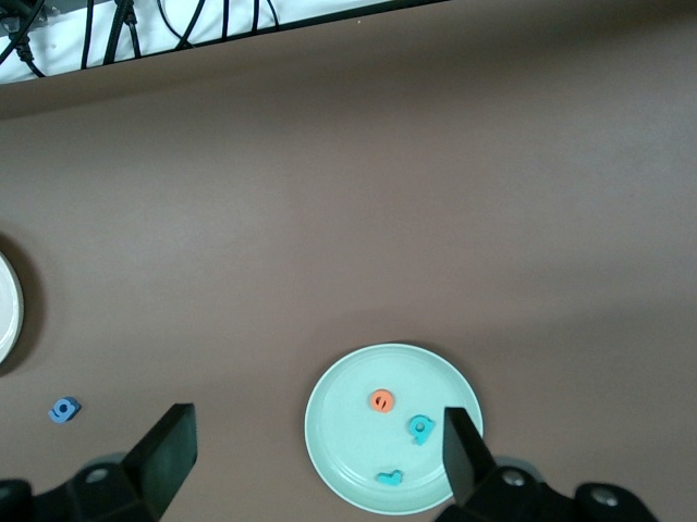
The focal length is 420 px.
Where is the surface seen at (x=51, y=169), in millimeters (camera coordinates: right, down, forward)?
(-364, -114, 507)

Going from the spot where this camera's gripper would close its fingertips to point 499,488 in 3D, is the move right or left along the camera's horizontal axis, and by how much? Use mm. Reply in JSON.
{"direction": "right", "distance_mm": 46}

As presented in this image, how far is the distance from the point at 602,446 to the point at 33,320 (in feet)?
2.29

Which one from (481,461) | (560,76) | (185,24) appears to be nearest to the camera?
(481,461)

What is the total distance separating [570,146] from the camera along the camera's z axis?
1.509 ft

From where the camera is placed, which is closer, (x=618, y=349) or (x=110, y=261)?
(x=618, y=349)

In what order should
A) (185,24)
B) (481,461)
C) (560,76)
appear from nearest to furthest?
1. (481,461)
2. (560,76)
3. (185,24)

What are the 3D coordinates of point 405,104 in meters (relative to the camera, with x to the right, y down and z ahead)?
(0.061, -0.177, 0.471)

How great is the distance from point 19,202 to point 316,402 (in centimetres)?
43.7

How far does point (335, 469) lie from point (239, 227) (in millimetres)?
305

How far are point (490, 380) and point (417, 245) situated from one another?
0.18 m

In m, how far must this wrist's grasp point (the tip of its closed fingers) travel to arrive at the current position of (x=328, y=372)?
0.31

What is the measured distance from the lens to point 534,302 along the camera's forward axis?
1.548ft

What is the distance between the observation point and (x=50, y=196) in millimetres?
509

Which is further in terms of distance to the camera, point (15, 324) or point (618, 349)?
point (15, 324)

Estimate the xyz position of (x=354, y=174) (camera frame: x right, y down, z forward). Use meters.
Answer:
(0.004, -0.100, 0.479)

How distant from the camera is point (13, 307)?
0.50 m

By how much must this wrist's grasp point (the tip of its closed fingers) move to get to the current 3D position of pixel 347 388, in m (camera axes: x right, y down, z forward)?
(0.007, 0.087, 0.325)

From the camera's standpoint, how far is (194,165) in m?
0.49

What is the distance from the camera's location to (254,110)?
0.48 metres

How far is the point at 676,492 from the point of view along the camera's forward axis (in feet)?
1.54

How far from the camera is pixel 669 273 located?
459 mm

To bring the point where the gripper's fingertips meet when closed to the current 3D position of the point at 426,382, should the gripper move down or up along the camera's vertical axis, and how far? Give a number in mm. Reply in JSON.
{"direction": "down", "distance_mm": 77}

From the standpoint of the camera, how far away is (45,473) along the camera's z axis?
53.0cm

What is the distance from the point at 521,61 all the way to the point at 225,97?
1.097 ft

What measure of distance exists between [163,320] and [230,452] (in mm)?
180
